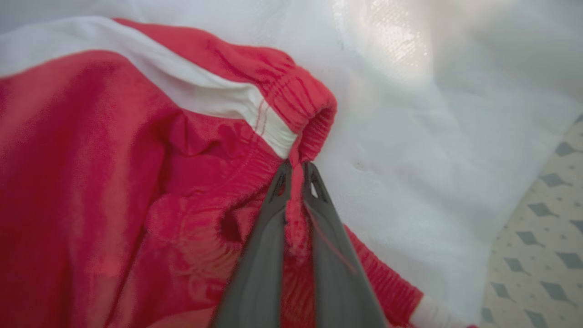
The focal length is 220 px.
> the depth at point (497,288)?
The depth is 101 mm.
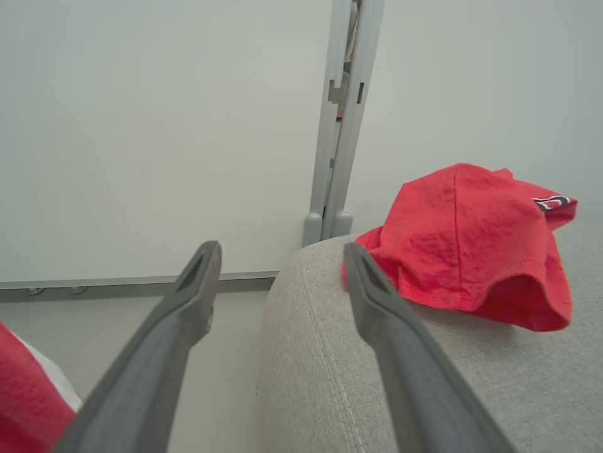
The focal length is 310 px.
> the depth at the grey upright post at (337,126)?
The depth is 605 mm.
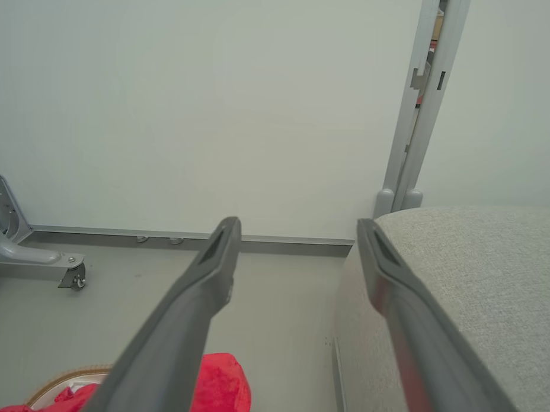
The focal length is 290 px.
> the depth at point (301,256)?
The depth is 818 mm.
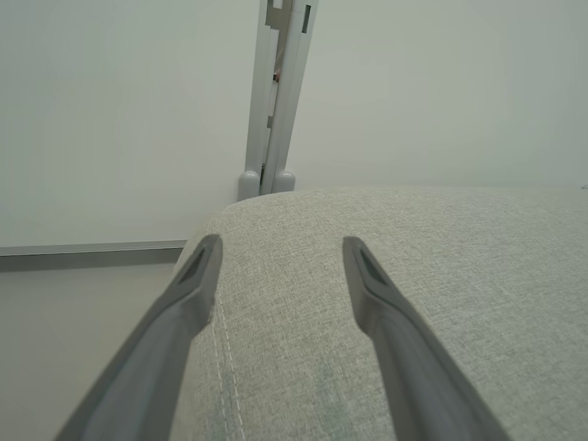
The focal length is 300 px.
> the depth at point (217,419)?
The depth is 144 mm.
